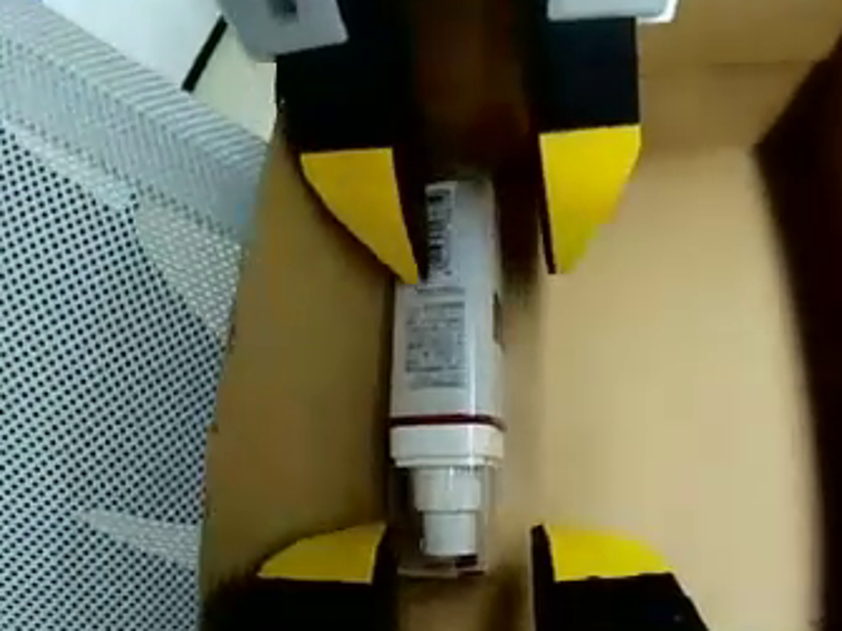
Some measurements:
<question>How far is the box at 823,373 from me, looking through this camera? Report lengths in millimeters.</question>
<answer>The depth of the box at 823,373 is 132 millimeters.</answer>
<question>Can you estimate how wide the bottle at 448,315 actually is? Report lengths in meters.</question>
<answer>Width-wise, the bottle at 448,315 comes in at 0.027 meters.</answer>
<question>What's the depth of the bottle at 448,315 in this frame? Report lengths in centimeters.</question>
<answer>The bottle at 448,315 is at a depth of 13.6 centimeters.</answer>
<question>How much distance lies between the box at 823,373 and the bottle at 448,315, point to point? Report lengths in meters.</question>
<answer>In the real scene, the box at 823,373 and the bottle at 448,315 are separated by 0.115 meters, point to point.</answer>
